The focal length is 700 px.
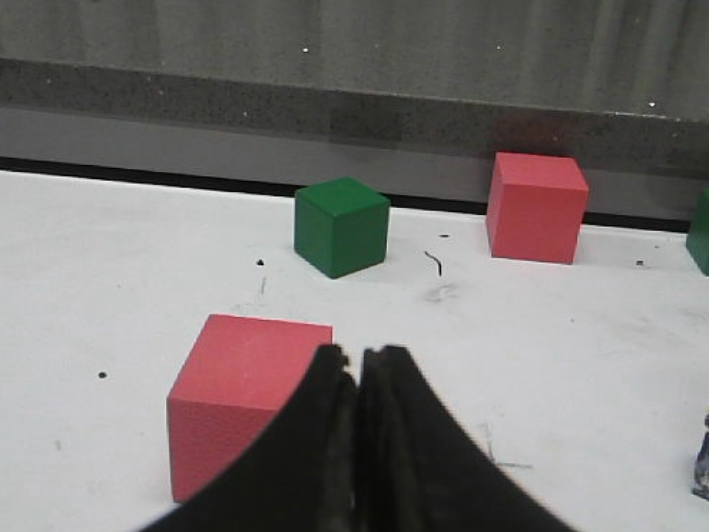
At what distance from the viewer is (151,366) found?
0.392 meters

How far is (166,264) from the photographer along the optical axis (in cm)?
48.4

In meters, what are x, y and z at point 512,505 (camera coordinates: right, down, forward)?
(0.016, 0.024, 0.072)

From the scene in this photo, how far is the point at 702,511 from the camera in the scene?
12.81 inches

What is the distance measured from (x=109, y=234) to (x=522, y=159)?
310 millimetres

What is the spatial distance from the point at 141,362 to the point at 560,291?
276 mm

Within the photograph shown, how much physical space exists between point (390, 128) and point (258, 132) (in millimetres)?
108

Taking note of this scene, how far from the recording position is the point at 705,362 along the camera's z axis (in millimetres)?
424

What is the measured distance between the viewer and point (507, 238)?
0.510 metres

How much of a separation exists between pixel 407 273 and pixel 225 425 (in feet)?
0.765

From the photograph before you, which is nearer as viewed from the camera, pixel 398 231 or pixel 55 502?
pixel 55 502

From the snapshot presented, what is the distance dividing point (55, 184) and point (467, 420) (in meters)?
0.400

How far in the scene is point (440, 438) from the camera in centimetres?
8.7

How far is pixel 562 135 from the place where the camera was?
1.770 ft

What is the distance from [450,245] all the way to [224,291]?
17.7cm

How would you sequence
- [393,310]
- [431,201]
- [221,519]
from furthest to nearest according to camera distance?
[431,201] → [393,310] → [221,519]

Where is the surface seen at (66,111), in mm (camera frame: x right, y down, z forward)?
(-235, -126, 577)

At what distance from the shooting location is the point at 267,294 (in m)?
0.460

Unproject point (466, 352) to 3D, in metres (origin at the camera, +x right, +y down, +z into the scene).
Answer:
(0.066, 0.051, 0.418)

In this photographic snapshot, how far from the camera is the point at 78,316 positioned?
1.405 feet

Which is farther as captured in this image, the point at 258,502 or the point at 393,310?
the point at 393,310

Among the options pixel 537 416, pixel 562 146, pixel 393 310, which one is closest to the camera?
pixel 537 416
